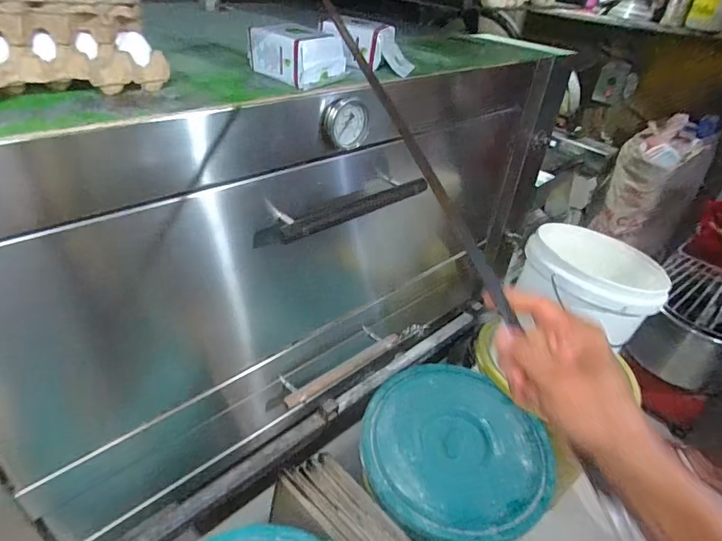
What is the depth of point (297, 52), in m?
0.643
